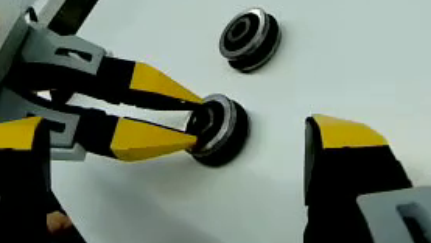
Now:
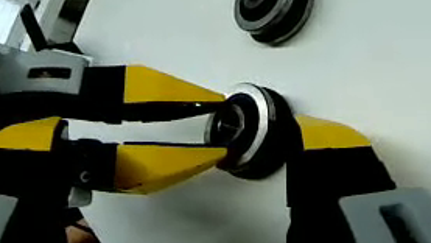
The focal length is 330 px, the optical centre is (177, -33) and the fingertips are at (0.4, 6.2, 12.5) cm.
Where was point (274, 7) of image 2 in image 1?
[248, 43]
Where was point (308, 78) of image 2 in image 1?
[265, 97]
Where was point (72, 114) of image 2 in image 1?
[83, 90]
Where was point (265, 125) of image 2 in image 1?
[226, 126]
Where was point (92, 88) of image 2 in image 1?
[104, 73]
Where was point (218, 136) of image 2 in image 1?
[192, 127]
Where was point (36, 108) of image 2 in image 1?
[57, 79]
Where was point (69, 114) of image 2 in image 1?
[80, 90]
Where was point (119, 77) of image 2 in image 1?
[128, 68]
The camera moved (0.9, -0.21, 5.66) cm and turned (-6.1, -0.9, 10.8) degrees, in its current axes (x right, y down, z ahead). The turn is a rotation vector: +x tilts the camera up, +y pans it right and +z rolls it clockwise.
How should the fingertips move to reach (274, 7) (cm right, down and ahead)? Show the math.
Match in image 1: (248, 43)
Lens distortion: too large to triangulate
Depth by eye ≈ 15.1 cm
Right of the camera ≈ 4.6 cm
Down from the camera ≈ 1.9 cm
From the fingertips = (right, down, depth) - fingertips = (4.6, 1.9, 15.1) - (0.4, 6.2, 12.5) = (4.2, -4.3, 2.6) cm
Would closing now pinch that exact spot? no
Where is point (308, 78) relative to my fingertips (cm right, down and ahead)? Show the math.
Match in image 1: (265, 97)
Lens distortion: large, but it has little effect on this depth
With the camera's turn undone = (265, 97) rotated by (6.1, 0.9, -10.8) degrees = (287, 40)
Shift in y = 40 - 78 = -38 px
Pixels from centre = 40 - (-33) = 73 px
Depth = (focal length × move down - pixels from centre × move ahead) / shift = (330 × (-0.21) - 73 × 5.66) / (-38) = (-69.3 - 413.18) / (-38) = -482.48 / (-38) = 12.7 cm
Right of the camera ≈ 5.6 cm
Down from the camera ≈ 4.7 cm
From the fingertips = (right, down, depth) - fingertips = (5.6, 4.7, 12.7) - (0.4, 6.2, 12.5) = (5.2, -1.5, 0.2) cm
Would closing now pinch that exact spot? no
